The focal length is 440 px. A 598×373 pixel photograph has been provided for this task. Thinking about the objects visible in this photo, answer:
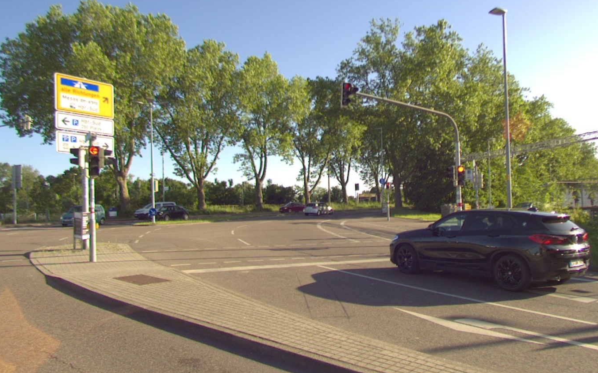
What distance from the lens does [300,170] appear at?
250 feet

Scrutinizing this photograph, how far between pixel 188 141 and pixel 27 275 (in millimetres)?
46233

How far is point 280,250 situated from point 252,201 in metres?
58.5

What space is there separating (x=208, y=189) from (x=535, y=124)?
51772mm

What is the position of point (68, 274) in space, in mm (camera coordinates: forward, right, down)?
(9639, -4890, 1835)

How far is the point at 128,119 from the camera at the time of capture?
48.0 metres

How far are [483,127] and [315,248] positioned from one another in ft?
134

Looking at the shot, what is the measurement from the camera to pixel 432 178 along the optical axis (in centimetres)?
4737

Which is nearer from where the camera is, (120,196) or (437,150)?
(437,150)

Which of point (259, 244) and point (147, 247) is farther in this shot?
point (259, 244)

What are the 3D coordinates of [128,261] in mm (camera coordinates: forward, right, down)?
(12348, -4659, 2018)

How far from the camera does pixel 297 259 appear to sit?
1285 centimetres

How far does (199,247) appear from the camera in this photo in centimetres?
1665

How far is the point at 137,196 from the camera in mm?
59004

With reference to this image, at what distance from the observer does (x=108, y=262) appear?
1220cm

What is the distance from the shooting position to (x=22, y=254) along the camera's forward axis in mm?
14998

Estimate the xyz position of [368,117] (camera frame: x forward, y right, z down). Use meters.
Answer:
(47.07, 7.42, -7.18)

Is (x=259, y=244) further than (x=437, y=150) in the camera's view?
No

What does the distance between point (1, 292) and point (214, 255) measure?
642 cm

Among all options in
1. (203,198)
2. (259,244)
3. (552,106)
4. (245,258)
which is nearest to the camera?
(245,258)

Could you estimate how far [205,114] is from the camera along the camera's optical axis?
192 feet

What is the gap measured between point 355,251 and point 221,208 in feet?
176

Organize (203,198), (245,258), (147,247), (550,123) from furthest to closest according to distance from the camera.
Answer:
(550,123) > (203,198) > (147,247) > (245,258)
